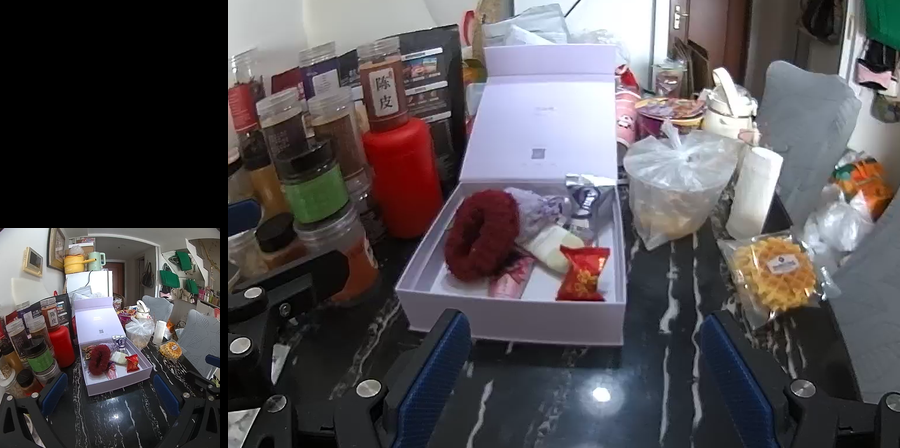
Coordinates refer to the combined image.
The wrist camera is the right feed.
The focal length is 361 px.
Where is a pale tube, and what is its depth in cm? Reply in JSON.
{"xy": [549, 251], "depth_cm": 41.7}
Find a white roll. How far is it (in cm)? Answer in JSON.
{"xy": [755, 193], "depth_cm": 42.9}
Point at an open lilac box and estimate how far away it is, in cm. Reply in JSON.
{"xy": [511, 317], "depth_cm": 31.7}
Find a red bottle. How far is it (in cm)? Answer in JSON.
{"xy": [397, 180], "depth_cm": 41.9}
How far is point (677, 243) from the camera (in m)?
0.47
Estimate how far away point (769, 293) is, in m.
0.33
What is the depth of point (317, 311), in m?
0.34
